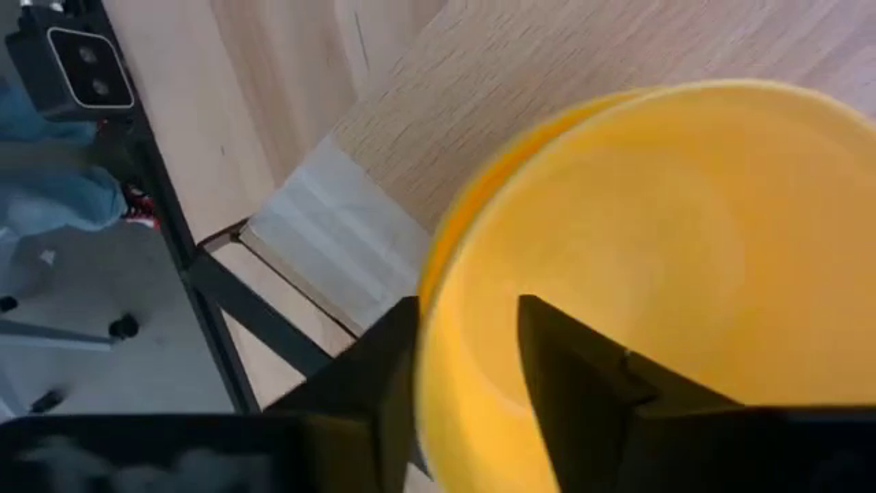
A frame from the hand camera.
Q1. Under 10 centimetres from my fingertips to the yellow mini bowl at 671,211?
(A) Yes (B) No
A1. (A)

